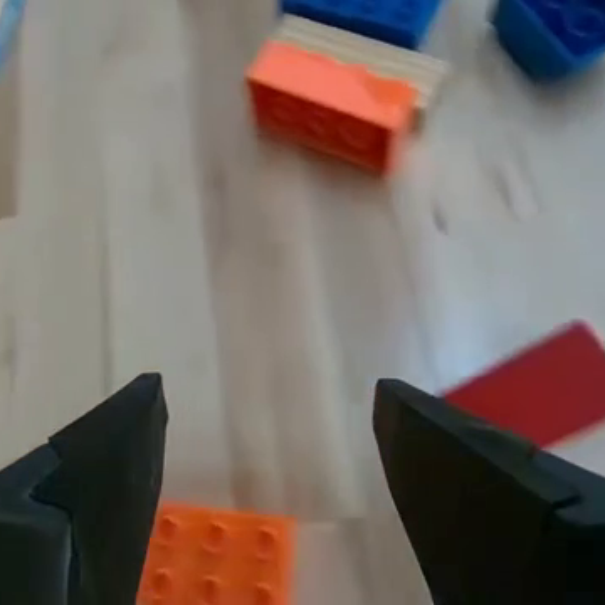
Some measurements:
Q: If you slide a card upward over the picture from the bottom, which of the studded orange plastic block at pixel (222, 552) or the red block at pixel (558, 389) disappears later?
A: the red block
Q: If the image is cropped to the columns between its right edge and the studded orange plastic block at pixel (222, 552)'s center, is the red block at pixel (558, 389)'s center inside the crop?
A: yes
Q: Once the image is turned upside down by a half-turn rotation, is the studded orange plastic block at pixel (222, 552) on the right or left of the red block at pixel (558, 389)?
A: right
